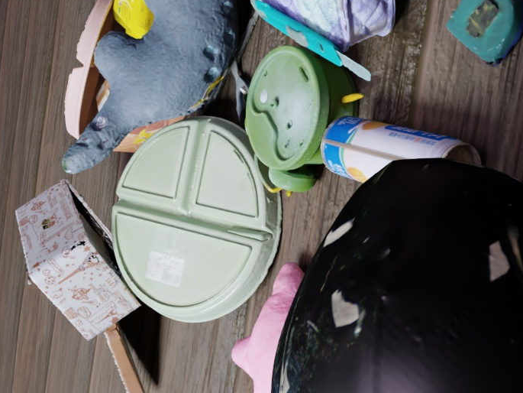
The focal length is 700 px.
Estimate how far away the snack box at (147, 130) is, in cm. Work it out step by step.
Edges: (104, 81), (183, 118)
Physical span ≈ 11.8 cm
Apparent span = √((183 - 104)² + (118 - 81)²) = 87 px
Depth = focal length · physical span / apparent span = 700 · 11.8 / 87 = 94.9 cm
